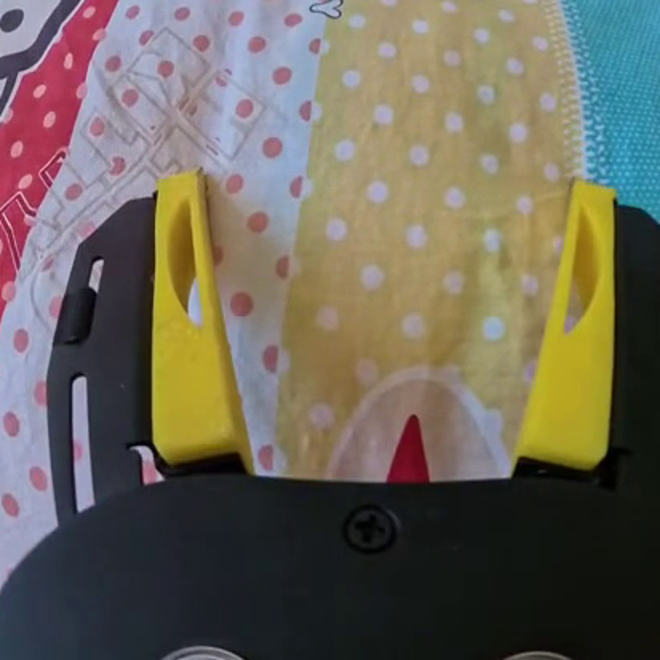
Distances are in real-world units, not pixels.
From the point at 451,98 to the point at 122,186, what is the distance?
16.3 centimetres

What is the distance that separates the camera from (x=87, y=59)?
0.202 m

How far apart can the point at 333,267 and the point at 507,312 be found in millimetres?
75

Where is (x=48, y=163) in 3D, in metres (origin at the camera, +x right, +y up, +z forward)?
(-0.147, 0.073, 0.198)

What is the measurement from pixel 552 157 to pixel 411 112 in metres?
0.073

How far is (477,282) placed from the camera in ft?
0.592

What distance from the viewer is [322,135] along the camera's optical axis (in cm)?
18.9

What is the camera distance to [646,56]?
18.8 cm

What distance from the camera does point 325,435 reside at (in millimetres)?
179

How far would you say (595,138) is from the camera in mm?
187

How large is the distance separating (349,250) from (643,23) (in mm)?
240

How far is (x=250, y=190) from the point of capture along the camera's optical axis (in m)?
0.189

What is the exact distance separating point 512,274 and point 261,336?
10.7 cm

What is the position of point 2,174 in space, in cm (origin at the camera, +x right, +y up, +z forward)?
(-17.9, 6.7, 20.1)

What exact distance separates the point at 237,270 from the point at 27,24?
0.771ft

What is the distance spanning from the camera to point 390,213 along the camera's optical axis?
0.605 ft

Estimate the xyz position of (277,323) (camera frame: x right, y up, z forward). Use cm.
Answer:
(-2.1, 0.2, 18.3)

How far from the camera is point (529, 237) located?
18.3 cm
